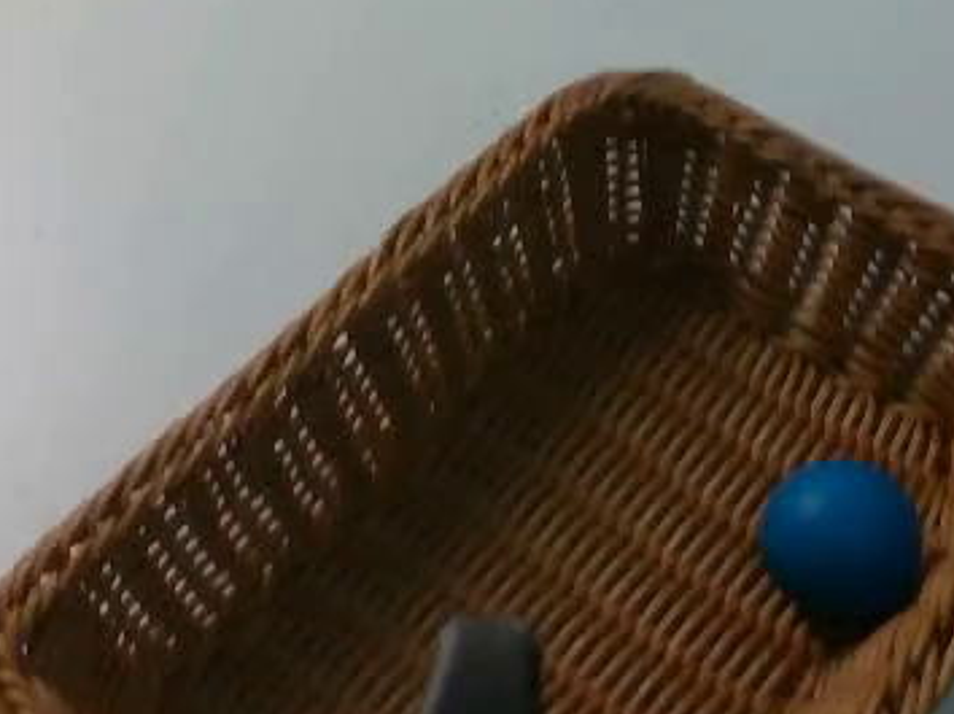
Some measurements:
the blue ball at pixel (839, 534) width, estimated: 4.2 centimeters
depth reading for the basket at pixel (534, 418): 51.5 centimeters
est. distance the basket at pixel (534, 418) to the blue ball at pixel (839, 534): 10.7 centimeters
